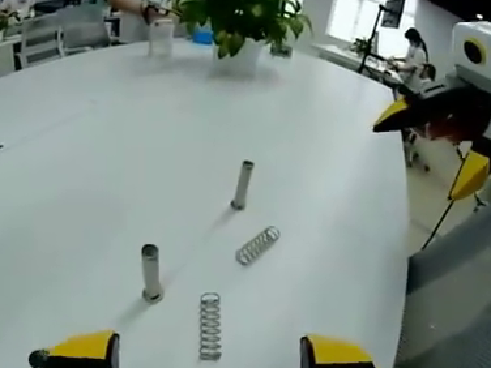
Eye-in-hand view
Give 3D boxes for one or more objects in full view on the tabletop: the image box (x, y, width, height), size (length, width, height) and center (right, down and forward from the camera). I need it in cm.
metal cylinder: [141, 244, 22, 59], [1.3, 0.9, 5.7], [-6.6, 6.7, 18.1] cm

